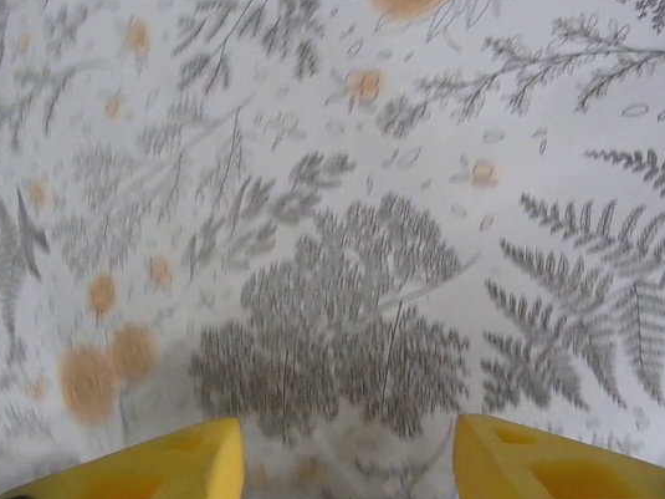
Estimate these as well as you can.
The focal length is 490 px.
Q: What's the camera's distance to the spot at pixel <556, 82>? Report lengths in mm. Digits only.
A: 190
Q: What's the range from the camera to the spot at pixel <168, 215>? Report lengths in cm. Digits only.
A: 26.4
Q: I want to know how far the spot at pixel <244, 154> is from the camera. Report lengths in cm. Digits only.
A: 24.6
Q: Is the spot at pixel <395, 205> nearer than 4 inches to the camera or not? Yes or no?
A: no
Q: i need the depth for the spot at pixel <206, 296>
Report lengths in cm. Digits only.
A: 25.4
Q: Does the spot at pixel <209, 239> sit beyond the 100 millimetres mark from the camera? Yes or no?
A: yes
